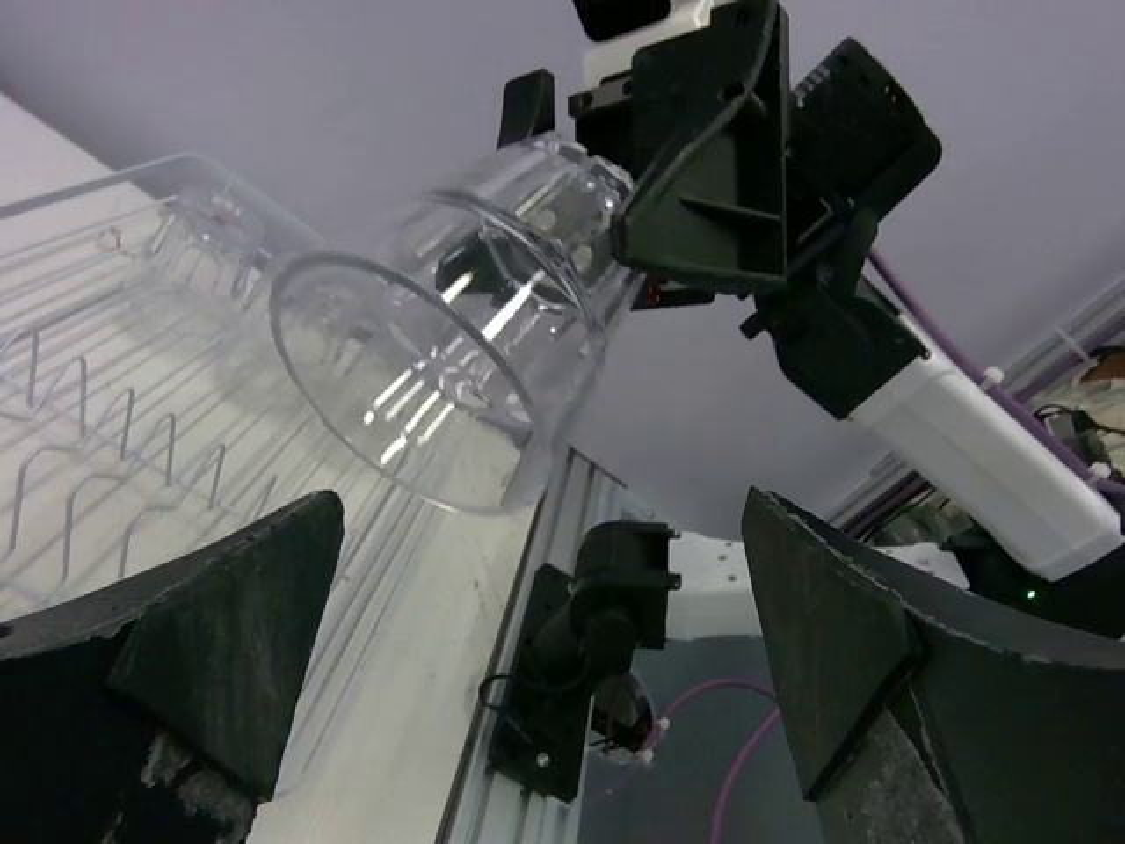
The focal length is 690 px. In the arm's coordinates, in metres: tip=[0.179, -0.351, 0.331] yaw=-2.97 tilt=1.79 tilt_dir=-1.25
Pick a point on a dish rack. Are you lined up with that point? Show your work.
Dish rack: at (159, 429)
Going straight down, the gripper lands: below the image
Error right in the image: about -0.140 m
Error up in the image: about 0.298 m
Image right, in the arm's axes = (cos(yaw), sin(yaw)) = (cos(-2.97), sin(-2.97)) = (-0.985, -0.171)
Image up, in the arm's axes = (-sin(yaw), cos(yaw)) = (0.171, -0.985)
Move = error right * image right + error up * image up = -0.140 * (-0.985, -0.171) + 0.298 * (0.171, -0.985) = (0.189, -0.270) m
Goal = tip + move = (0.179, -0.351) + (0.189, -0.270) = (0.368, -0.621) m
Distance to move = sqrt(0.189^2 + (-0.270)^2) = 0.330 m
Lined up (within 0.02 m)? 0.330 >= 0.02, so no
